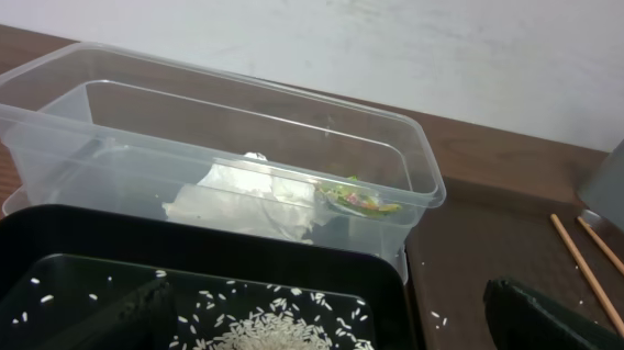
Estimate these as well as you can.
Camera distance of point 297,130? 35.6 cm
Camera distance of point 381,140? 35.1 cm
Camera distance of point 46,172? 25.4 cm
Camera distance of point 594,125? 63.2 cm
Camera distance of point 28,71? 26.6 cm
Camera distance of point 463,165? 50.3 cm
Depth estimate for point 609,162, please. 46.6 cm
